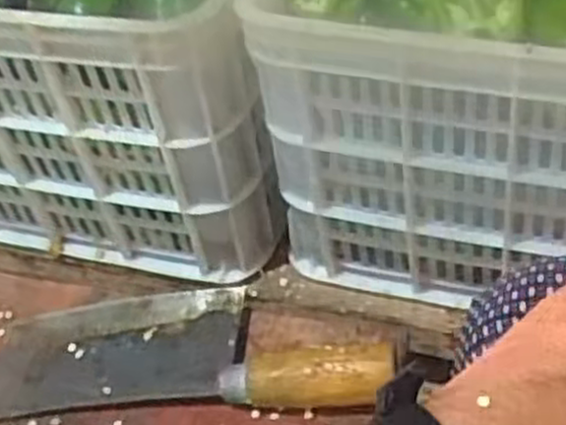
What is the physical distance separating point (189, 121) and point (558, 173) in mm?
299

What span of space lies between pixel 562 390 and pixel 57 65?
0.52 m

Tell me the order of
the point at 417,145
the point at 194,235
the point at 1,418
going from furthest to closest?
the point at 194,235
the point at 417,145
the point at 1,418

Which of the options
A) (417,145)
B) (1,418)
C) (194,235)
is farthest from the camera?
(194,235)

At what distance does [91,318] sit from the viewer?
53.7 cm

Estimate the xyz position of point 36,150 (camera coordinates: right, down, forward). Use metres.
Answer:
(-0.220, -0.059, 0.754)

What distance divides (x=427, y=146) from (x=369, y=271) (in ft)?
0.59

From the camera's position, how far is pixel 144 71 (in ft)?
2.02

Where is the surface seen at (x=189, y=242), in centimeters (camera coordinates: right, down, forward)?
(-8.5, 2.6, 77.1)

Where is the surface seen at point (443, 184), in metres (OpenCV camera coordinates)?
(0.130, -0.022, 0.621)

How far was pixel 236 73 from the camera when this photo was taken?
667 mm

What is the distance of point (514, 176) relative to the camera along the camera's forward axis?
57.8cm

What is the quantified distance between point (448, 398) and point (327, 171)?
41.0cm

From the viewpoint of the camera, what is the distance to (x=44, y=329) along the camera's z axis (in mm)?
542

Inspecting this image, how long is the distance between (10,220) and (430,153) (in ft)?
1.56

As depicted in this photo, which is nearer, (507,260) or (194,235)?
(507,260)

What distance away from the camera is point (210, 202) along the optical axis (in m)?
0.72

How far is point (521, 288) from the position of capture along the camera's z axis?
0.37 metres

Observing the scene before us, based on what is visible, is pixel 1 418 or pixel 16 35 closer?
pixel 1 418

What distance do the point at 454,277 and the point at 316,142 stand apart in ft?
0.60

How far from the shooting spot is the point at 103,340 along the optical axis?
0.52 meters

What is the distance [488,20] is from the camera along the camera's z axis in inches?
21.73

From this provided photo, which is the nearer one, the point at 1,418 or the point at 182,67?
the point at 1,418
